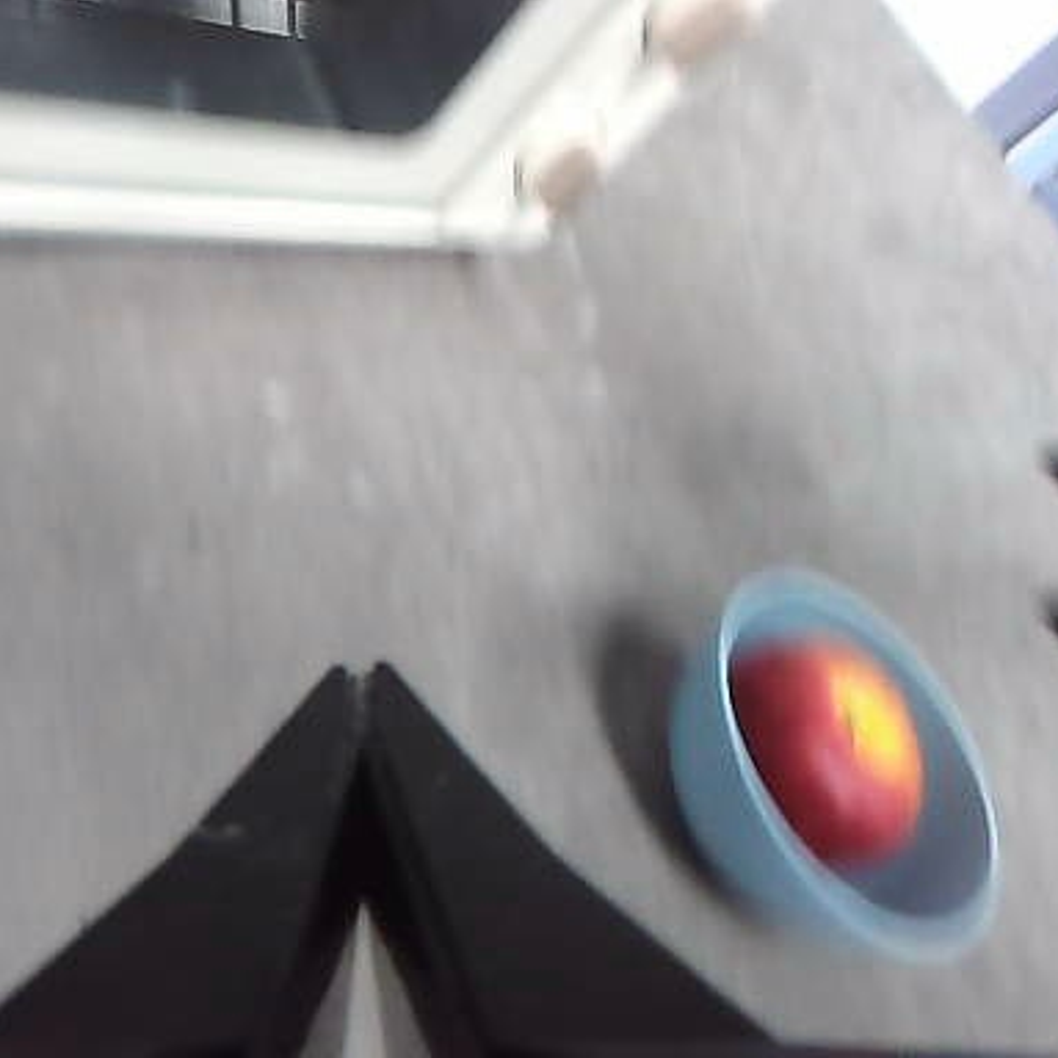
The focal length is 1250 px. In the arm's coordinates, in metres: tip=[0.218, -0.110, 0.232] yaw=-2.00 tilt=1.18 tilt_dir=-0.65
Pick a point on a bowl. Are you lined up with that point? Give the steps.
Bowl: pixel (716, 783)
Where the gripper would land if lowered straight down: below the picture
Error right in the picture ≈ 0.225 m
Error up in the picture ≈ 0.127 m
Picture right, in the arm's axes = (cos(yaw), sin(yaw)) = (cos(-2.00), sin(-2.00)) = (-0.416, -0.909)
Picture up, in the arm's axes = (-sin(yaw), cos(yaw)) = (0.909, -0.416)
Move = error right * picture right + error up * picture up = 0.225 * (-0.416, -0.909) + 0.127 * (0.909, -0.416) = (0.022, -0.257) m
Target = tip + move = (0.218, -0.110) + (0.022, -0.257) = (0.240, -0.367) m
Length of the move = sqrt(0.022^2 + (-0.257)^2) = 0.258 m
Lined up (within 0.02 m)? 0.258 >= 0.02, so no
